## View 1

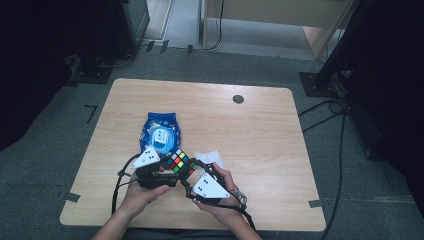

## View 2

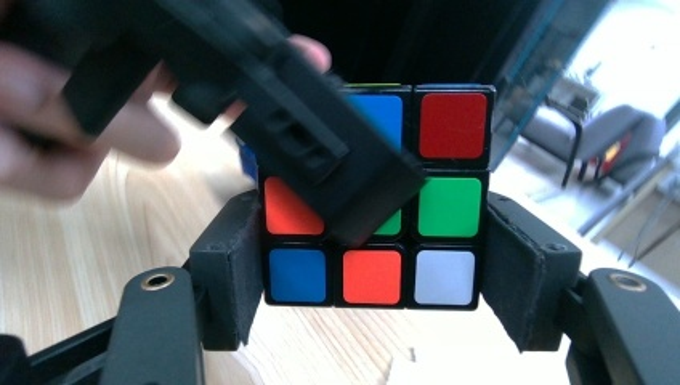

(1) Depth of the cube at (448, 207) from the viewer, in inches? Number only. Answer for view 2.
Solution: 3.4
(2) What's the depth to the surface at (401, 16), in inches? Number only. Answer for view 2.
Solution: 51.7
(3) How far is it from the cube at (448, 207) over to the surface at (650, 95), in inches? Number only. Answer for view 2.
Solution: 157.9
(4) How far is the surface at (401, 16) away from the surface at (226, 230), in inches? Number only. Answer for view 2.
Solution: 56.4
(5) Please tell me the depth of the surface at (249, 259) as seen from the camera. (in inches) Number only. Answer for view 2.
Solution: 3.1
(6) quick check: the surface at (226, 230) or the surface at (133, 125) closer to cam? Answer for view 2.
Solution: surface at (226, 230)
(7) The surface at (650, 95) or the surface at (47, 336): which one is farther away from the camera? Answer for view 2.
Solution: surface at (650, 95)
